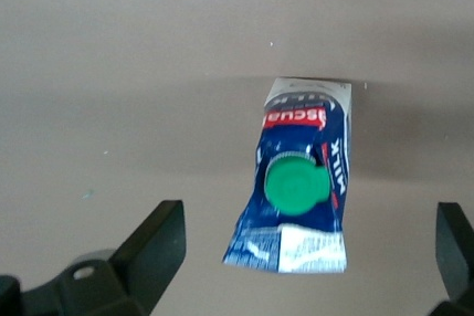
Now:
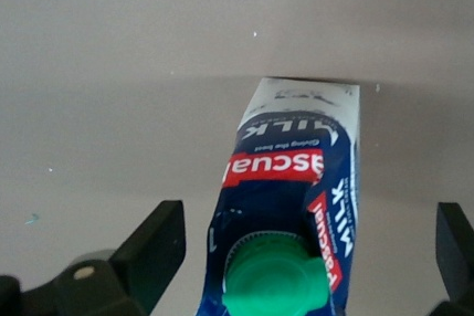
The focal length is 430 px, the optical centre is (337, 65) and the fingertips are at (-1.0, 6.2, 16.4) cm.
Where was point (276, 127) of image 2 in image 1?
[294, 99]
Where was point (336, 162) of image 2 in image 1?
[333, 122]
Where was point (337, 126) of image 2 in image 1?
[335, 102]
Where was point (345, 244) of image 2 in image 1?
[340, 186]
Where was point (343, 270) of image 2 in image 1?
[338, 201]
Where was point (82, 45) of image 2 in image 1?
[137, 53]
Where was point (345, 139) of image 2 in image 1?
[340, 111]
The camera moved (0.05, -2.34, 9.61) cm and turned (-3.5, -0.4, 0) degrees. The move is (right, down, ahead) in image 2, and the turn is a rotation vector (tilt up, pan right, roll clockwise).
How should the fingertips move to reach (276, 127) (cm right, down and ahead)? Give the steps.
Match in image 1: (294, 99)
Lens distortion: small
With the camera's turn undone = (294, 99) rotated by (3.5, 0.4, 0) degrees = (297, 73)
Disparity in y = 73 - 127 = -54 px
Pixels from centre = 73 - 65 = 8 px
Depth = (focal length × move down - pixels from centre × move ahead) / disparity = (430 × (-2.34) - 8 × 9.61) / (-54) = (-1006.2 - 76.88) / (-54) = -1083.08 / (-54) = 20.1 cm
Right of the camera = (x - centre x) × depth / focal length = (276 - 337) × 20.1 / 430 = -2.9 cm
Down from the camera = (y - centre y) × depth / focal length = (127 - 65) × 20.1 / 430 = 2.9 cm
From the fingertips = (right, down, depth) - fingertips = (-2.9, 2.9, 20.1) - (-1.0, 6.2, 16.4) = (-1.9, -3.3, 3.7) cm
Would closing now pinch that exact spot? no
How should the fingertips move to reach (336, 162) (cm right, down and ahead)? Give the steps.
Match in image 1: (333, 122)
Lens distortion: small
With the camera's turn undone = (333, 122) rotated by (3.5, 0.4, 0) degrees = (336, 95)
Disparity in y = 95 - 162 = -67 px
Pixels from centre = 95 - 65 = 30 px
Depth = (focal length × move down - pixels from centre × move ahead) / disparity = (430 × (-2.34) - 30 × 9.61) / (-67) = (-1006.2 - 288.3) / (-67) = -1294.5 / (-67) = 19.3 cm
Right of the camera = (x - centre x) × depth / focal length = (336 - 337) × 19.3 / 430 = 0.0 cm
Down from the camera = (y - centre y) × depth / focal length = (162 - 65) × 19.3 / 430 = 4.4 cm
From the fingertips = (right, down, depth) - fingertips = (0.0, 4.4, 19.3) - (-1.0, 6.2, 16.4) = (1.0, -1.8, 2.9) cm
Would closing now pinch that exact spot? no
